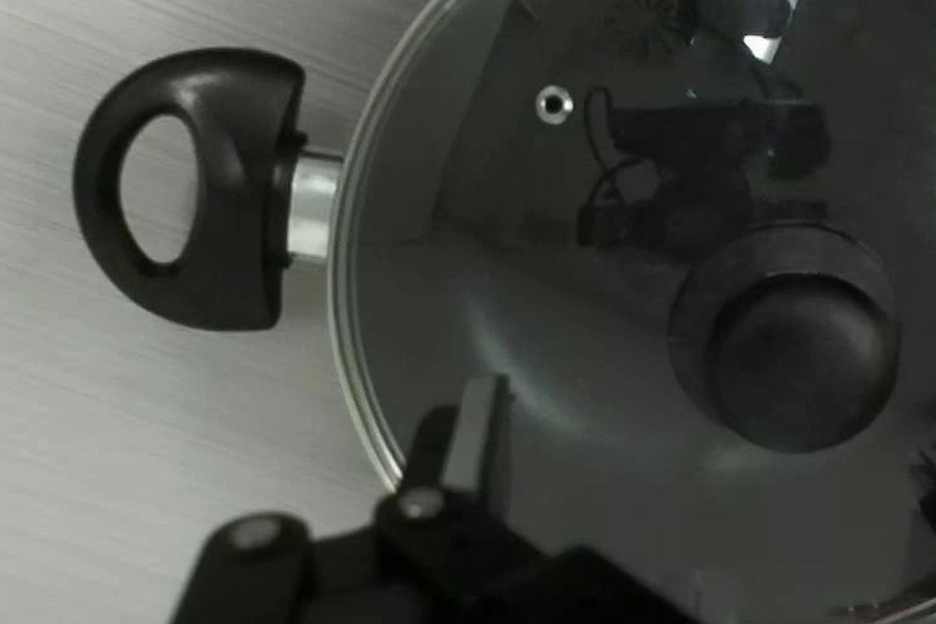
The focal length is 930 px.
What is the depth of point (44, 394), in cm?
40.7
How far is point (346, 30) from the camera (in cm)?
35.5
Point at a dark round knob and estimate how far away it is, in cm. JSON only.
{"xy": [805, 341], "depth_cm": 23.2}
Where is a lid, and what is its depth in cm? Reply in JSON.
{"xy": [782, 186], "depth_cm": 25.5}
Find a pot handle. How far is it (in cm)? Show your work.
Position in the image: (226, 89)
Edge pixels: (170, 320), (201, 49)
Size in the image = √((201 - 170)² + (320 - 49)²) = 273 px
Actual size ≈ 8.2 cm
Distance from the camera = focal length · actual size / size in the image = 930 · 8.2 / 273 = 27.9 cm
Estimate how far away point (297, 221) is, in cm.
27.9
